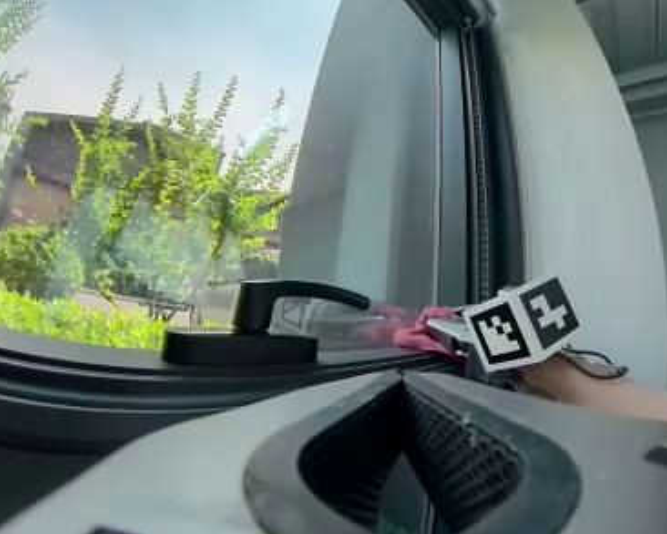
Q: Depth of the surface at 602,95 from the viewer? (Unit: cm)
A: Looks like 28cm.
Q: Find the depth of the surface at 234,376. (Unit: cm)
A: Somewhere near 17cm.
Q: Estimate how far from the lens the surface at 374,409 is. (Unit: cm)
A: The camera is 9cm from the surface at 374,409.
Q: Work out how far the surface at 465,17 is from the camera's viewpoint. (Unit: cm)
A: Its depth is about 44cm.
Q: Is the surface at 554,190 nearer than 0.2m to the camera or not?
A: no
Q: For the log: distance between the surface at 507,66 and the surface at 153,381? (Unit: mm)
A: Somewhere around 773mm.
